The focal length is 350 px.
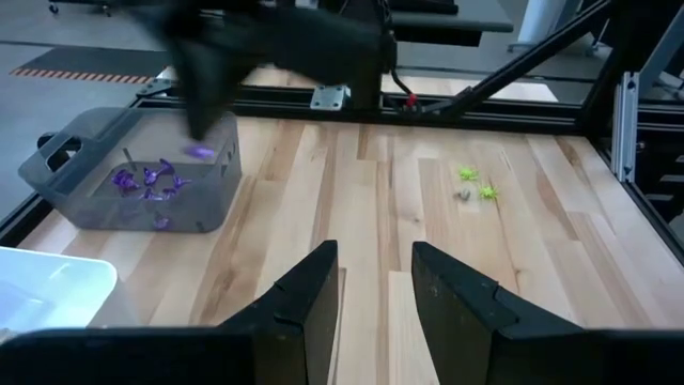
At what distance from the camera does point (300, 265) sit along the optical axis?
8.6cm

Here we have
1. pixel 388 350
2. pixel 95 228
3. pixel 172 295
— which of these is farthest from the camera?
pixel 95 228

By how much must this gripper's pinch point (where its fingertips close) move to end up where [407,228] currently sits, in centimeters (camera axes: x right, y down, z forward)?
(6.2, 1.9, 29.1)

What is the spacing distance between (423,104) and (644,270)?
367 mm

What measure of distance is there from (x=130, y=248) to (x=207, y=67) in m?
0.275

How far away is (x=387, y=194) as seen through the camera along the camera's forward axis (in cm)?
44.2

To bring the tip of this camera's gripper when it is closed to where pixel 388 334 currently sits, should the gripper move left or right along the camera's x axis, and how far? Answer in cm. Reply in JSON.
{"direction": "right", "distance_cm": 2.9}

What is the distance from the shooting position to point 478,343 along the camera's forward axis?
6.5cm

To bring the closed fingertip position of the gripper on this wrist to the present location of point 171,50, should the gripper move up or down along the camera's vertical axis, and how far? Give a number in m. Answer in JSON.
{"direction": "up", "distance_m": 0.101}

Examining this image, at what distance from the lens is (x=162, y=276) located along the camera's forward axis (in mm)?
349

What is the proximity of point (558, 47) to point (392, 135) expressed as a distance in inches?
9.77

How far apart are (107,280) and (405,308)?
0.255m

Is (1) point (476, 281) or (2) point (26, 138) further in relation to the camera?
(2) point (26, 138)

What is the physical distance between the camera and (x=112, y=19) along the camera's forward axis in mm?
3373

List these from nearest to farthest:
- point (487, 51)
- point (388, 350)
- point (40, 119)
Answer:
1. point (388, 350)
2. point (40, 119)
3. point (487, 51)

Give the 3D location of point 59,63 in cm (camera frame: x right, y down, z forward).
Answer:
(-221.9, -102.4, 265.8)

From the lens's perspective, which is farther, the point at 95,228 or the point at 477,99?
the point at 477,99

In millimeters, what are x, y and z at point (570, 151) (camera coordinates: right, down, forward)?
(337, -66, 514)

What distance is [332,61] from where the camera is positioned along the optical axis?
0.155 meters

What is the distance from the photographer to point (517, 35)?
303.2 cm

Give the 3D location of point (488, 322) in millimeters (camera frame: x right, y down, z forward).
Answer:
(25, 22, 61)

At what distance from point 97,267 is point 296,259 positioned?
0.174 m

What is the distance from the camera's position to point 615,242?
1.281 feet

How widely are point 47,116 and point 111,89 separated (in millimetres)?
421

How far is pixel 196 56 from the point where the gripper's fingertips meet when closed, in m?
0.153

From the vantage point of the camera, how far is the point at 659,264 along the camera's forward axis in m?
0.368

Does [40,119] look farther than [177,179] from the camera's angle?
Yes
